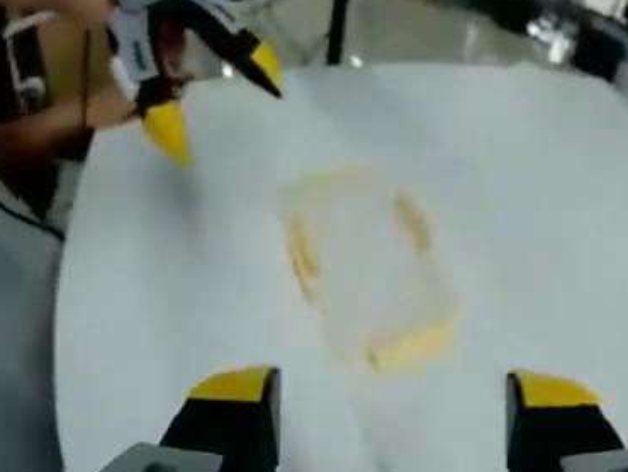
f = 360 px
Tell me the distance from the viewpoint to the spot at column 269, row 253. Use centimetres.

I'd say 29.8 cm.

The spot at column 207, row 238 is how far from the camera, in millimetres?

Roughly 307 mm.

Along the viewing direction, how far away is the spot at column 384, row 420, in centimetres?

Roughly 21.0 cm from the viewpoint.

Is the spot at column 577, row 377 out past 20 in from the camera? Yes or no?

no

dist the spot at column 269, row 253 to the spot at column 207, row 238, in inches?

Roughly 2.3 in.

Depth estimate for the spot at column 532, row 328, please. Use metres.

That's 0.246 m.

